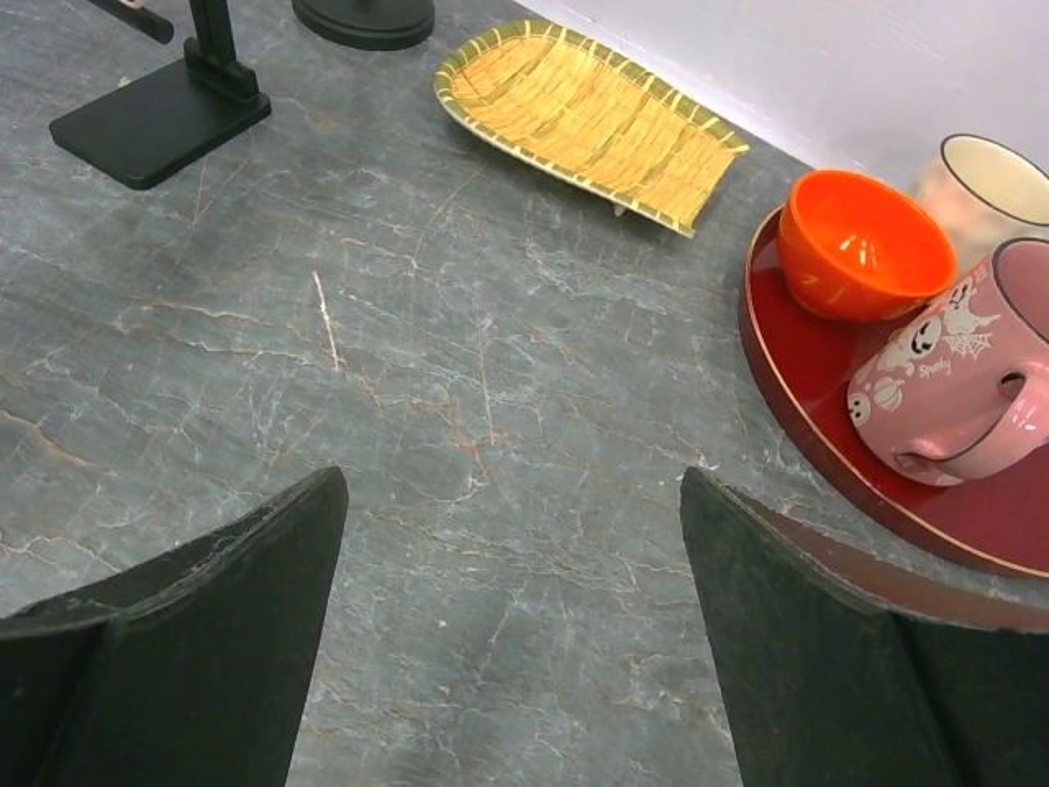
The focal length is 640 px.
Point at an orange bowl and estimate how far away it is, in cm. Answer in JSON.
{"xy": [864, 254], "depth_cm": 42.8}
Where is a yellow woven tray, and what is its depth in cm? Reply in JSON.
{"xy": [536, 89], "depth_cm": 49.1}
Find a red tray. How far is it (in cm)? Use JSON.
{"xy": [989, 523], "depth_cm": 36.5}
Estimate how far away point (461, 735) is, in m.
0.252
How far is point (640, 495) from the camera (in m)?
0.330
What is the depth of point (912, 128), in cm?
51.4
